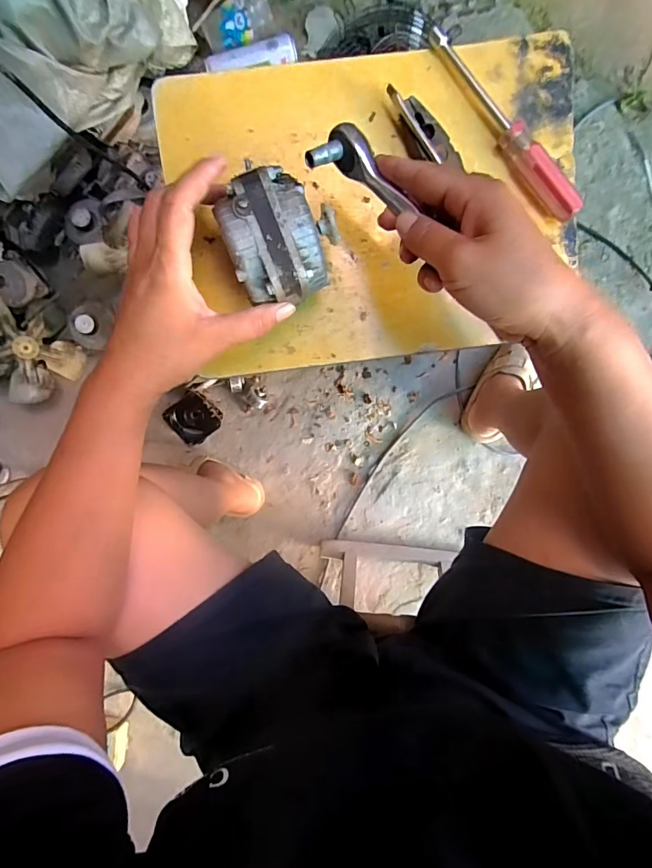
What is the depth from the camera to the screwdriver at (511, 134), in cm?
34.5
